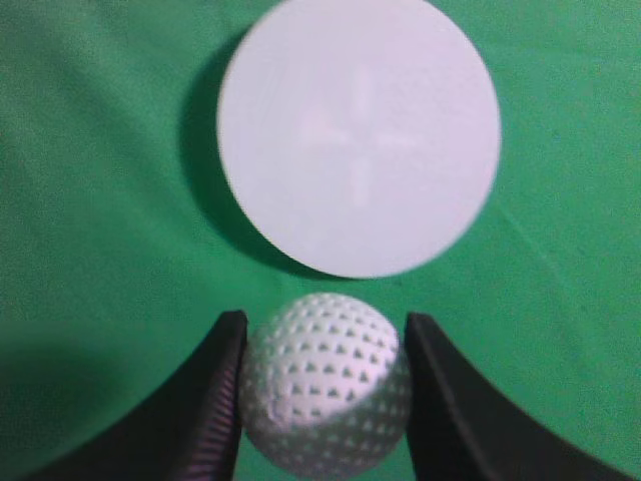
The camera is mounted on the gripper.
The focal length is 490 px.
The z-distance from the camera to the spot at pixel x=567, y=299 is 22 centimeters.
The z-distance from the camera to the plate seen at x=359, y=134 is 22 centimeters.
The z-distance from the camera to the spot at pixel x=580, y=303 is 22 centimeters.
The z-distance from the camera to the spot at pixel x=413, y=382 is 10 centimeters.
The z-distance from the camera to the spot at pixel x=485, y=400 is 8 centimeters.
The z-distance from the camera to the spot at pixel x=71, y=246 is 24 centimeters.
